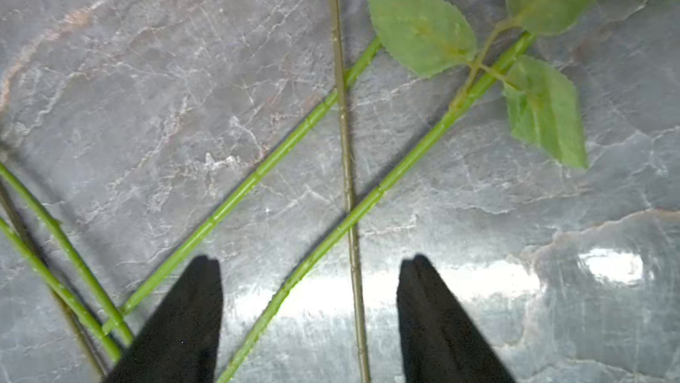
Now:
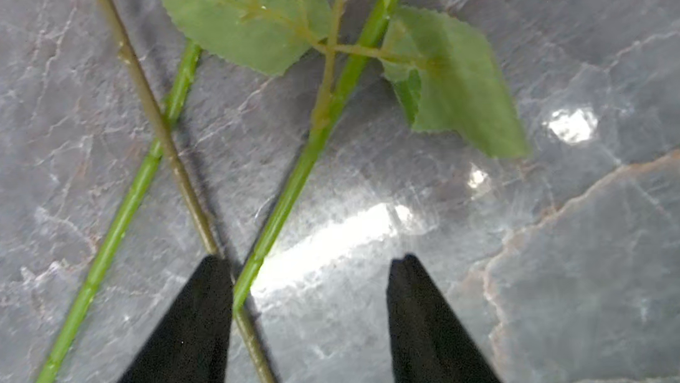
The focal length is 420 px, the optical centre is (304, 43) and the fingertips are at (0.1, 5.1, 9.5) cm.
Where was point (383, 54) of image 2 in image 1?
[506, 80]
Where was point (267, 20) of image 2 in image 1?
[430, 40]
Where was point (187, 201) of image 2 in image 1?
[340, 142]
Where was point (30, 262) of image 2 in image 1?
[214, 151]
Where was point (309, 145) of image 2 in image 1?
[435, 127]
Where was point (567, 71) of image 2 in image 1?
[625, 132]
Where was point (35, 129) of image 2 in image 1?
[250, 65]
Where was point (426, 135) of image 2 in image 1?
[517, 144]
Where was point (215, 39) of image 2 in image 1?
[392, 42]
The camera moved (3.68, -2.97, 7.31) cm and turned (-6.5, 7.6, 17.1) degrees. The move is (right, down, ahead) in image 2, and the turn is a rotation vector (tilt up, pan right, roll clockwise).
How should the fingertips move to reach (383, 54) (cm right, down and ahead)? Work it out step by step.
In image 1: (506, 80)
Lens distortion: small
Without the rotation = (506, 80) rotated by (6.5, -7.6, -17.1) degrees = (437, -18)
Parallax in y = -18 − 54 = -72 px
Pixels from centre = -18 − 43 = -61 px
Depth = (focal length × move down − pixels from centre × move ahead) ÷ parallax = (420 × (-2.97) − (-61) × 7.31) ÷ (-72) = (-1247.4 − (-445.91)) ÷ (-72) = -801.49 ÷ (-72) = 11.1 cm
Right of the camera = (x − centre x) × depth ÷ focal length = (383 − 304) × 11.1 ÷ 420 = 2.1 cm
Down from the camera = (y − centre y) × depth ÷ focal length = (54 − 43) × 11.1 ÷ 420 = 0.3 cm
From the fingertips = (right, down, depth) − fingertips = (2.1, 0.3, 11.1) − (0.1, 5.1, 9.5) = (2.0, -4.8, 1.6) cm
Between the fingers? no
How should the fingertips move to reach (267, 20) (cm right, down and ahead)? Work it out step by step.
In image 1: (430, 40)
Lens distortion: small
Without the rotation = (430, 40) rotated by (6.5, -7.6, -17.1) degrees = (360, -35)
Parallax in x = 360 − 267 = 93 px
Pixels from centre = 360 − 304 = 56 px
Depth = (focal length × move right − pixels from centre × move ahead) ÷ parallax = (420 × 3.68 − 56 × 7.31) ÷ 93 = (1545.6 − 409.36) ÷ 93 = 1136.24 ÷ 93 = 12.2 cm
Right of the camera = (x − centre x) × depth ÷ focal length = (267 − 304) × 12.2 ÷ 420 = -1.1 cm
Down from the camera = (y − centre y) × depth ÷ focal length = (20 − 43) × 12.2 ÷ 420 = -0.7 cm
From the fingertips = (right, down, depth) − fingertips = (-1.1, -0.7, 12.2) − (0.1, 5.1, 9.5) = (-1.2, -5.8, 2.7) cm
Between the fingers? no
